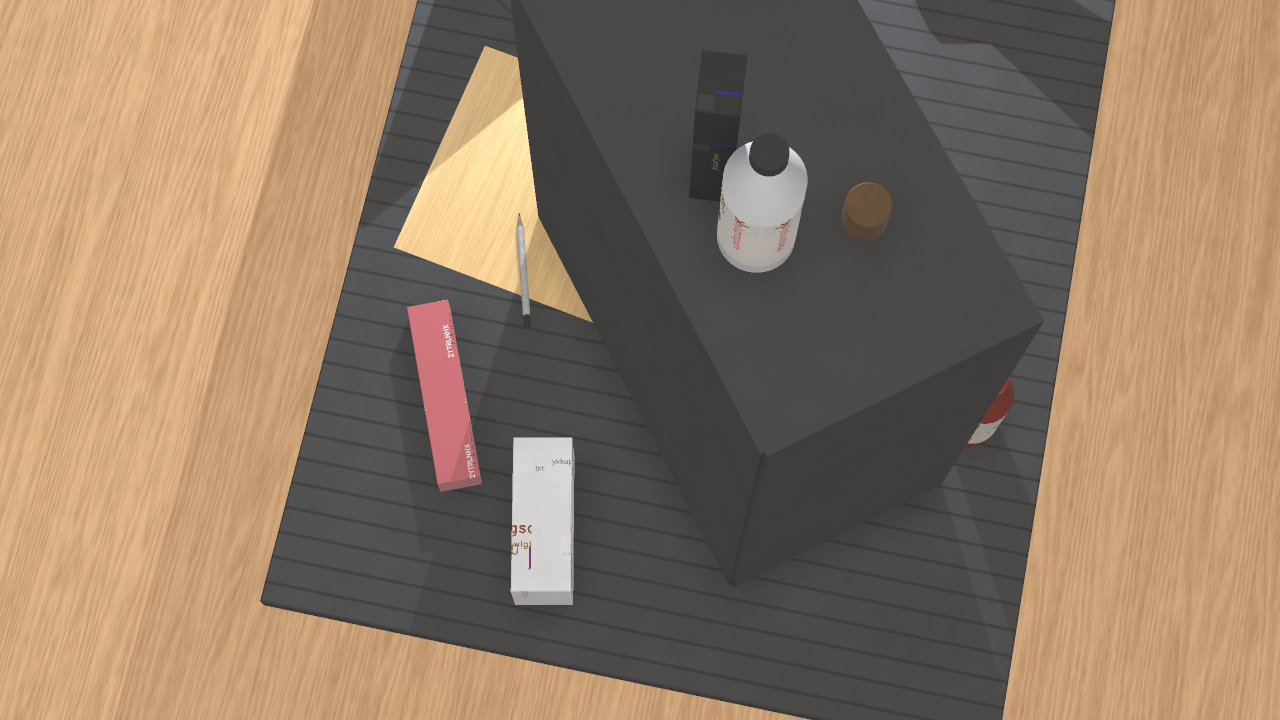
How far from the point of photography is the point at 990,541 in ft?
7.478

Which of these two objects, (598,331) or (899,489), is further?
(598,331)

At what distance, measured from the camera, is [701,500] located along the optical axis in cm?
216.0

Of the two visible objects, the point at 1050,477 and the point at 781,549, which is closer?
the point at 781,549

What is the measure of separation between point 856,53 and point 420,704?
4.955 feet

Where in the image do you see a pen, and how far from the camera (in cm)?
(523, 273), 235.6 cm

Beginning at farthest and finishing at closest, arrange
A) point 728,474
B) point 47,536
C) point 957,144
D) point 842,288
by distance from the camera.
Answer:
point 47,536 > point 957,144 > point 728,474 > point 842,288

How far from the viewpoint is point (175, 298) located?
10.382ft

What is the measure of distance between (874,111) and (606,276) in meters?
0.402

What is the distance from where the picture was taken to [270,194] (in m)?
3.212

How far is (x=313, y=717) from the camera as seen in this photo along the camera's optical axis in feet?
9.798

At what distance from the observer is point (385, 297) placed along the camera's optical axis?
2357mm

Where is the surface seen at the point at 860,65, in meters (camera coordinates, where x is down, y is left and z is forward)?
(-0.253, -0.189, 1.784)

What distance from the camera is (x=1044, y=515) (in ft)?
10.079

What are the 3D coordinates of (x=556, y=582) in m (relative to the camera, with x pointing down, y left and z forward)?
(0.233, 0.087, 2.177)

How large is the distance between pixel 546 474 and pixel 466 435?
0.385 ft

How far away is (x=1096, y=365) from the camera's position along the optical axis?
3137 millimetres

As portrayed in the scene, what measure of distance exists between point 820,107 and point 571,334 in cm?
64.5
